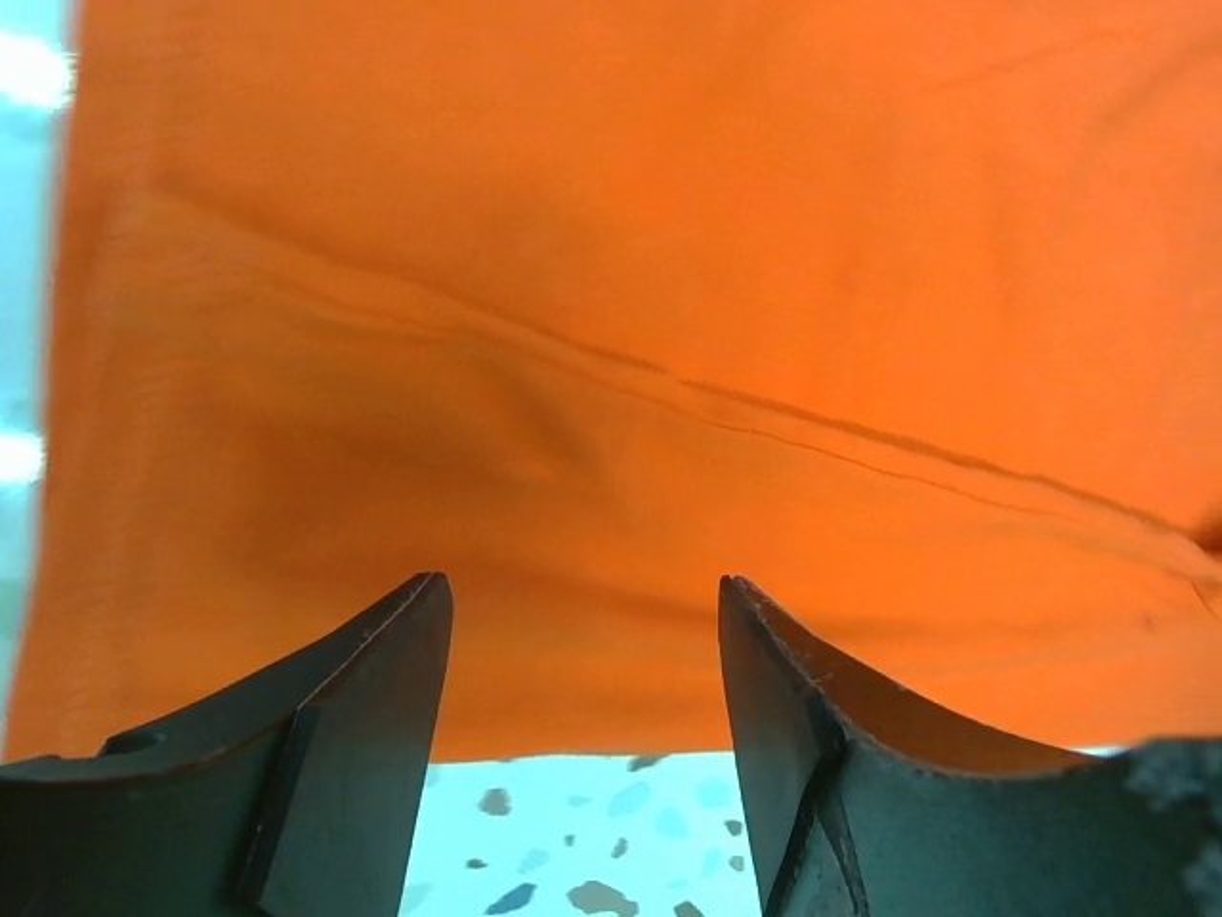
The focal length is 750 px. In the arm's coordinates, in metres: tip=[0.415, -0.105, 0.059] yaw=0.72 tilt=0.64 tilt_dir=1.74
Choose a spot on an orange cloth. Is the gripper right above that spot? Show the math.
Orange cloth: pixel (587, 310)
Where the gripper would land: (522, 508)
Error right in the picture ≈ 0.017 m
Error up in the picture ≈ 0.050 m
Picture right, in the arm's axes = (cos(yaw), sin(yaw)) = (cos(0.72), sin(0.72)) = (0.752, 0.659)
Picture up, in the arm's axes = (-sin(yaw), cos(yaw)) = (-0.659, 0.752)
Move = error right × picture right + error up × picture up = 0.017 × (0.752, 0.659) + 0.050 × (-0.659, 0.752) = (-0.020, 0.049) m
Target = tip + move = (0.415, -0.105) + (-0.020, 0.049) = (0.395, -0.056) m
Length of the move = √((-0.020)² + 0.049²) = 0.053 m
Lined up (within 0.02 m)? 0.053 ≥ 0.02, so no
